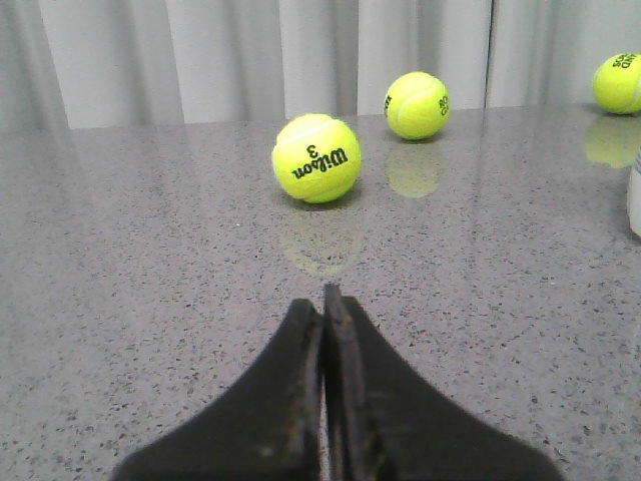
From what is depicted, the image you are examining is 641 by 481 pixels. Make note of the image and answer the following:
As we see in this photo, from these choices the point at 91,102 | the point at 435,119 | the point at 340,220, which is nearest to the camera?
the point at 340,220

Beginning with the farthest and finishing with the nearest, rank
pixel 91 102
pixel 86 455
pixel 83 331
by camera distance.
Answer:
pixel 91 102 > pixel 83 331 > pixel 86 455

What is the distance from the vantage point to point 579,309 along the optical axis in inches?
9.90

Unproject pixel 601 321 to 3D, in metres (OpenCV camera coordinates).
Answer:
(0.137, 0.050, 0.242)

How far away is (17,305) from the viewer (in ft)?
0.969

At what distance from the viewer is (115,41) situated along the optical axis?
0.637 m

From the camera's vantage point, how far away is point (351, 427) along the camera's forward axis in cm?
7.8

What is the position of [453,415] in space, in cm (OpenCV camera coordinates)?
(1.9, 2.8, 7.1)

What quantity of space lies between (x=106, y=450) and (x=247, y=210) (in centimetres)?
22.8

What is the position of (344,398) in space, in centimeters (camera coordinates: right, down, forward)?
(0.4, 3.2, 8.7)

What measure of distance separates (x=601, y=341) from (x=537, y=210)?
5.79 inches

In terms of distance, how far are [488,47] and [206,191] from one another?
1.325 ft

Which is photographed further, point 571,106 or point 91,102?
point 91,102

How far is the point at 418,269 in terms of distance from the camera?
0.980ft

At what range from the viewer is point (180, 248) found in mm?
347

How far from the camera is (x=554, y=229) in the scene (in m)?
0.330

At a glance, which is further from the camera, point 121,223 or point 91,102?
point 91,102

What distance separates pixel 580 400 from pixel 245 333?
0.154 meters

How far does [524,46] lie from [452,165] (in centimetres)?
26.0

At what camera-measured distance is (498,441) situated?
0.064 metres

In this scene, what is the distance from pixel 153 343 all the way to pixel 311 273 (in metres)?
0.099

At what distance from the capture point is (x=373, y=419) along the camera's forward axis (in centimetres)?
6.9

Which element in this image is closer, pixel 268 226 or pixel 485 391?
pixel 485 391
